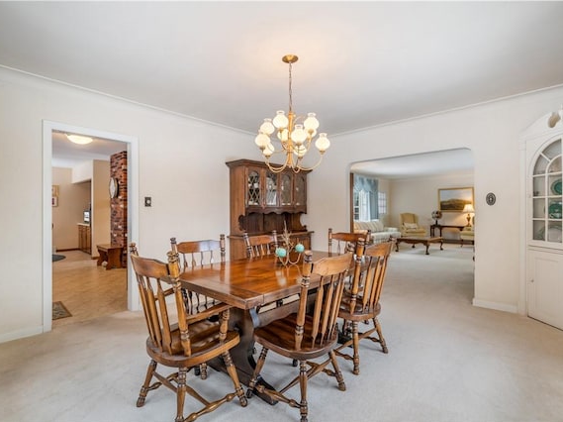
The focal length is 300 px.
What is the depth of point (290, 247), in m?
2.49
